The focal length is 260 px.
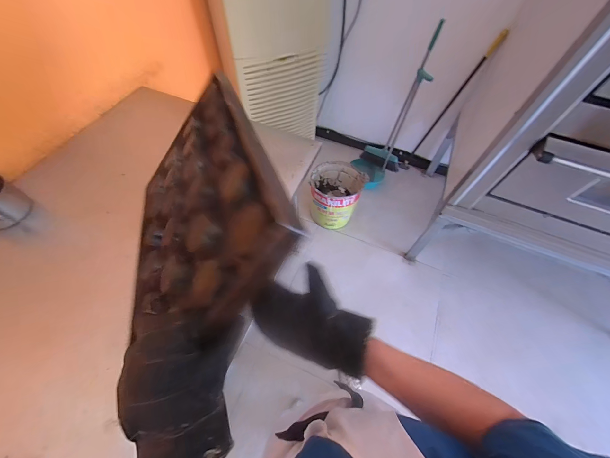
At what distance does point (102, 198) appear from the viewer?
73.5 centimetres

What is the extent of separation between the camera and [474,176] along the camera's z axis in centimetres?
82.9

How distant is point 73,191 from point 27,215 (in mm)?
123

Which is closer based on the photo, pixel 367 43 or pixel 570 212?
pixel 570 212

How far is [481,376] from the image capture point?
117.9 cm

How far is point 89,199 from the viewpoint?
2.404 feet

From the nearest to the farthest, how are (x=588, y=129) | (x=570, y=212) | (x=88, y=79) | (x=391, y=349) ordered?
(x=391, y=349) → (x=588, y=129) → (x=570, y=212) → (x=88, y=79)

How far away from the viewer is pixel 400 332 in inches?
56.75

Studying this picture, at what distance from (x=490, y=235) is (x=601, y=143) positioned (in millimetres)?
493

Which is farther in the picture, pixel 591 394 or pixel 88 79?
pixel 591 394

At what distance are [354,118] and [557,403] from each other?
158.0 centimetres

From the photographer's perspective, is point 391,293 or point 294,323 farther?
point 391,293

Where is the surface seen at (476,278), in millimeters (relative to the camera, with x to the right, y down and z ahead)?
(747, 216, 1110)

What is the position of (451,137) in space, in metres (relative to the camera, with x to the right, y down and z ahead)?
(0.706, -0.440, 1.234)

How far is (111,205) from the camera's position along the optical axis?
0.73 metres

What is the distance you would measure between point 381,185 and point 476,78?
645 mm

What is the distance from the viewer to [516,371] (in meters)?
1.08

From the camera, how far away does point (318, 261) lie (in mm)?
1549

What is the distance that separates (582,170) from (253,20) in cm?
118.7

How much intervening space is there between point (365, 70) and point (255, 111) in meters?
0.59

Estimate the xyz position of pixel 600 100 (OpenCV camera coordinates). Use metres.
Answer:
(0.587, -0.255, 0.508)

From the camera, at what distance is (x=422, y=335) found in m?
1.36

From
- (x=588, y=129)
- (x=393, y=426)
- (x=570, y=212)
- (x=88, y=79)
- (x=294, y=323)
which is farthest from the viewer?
(x=88, y=79)
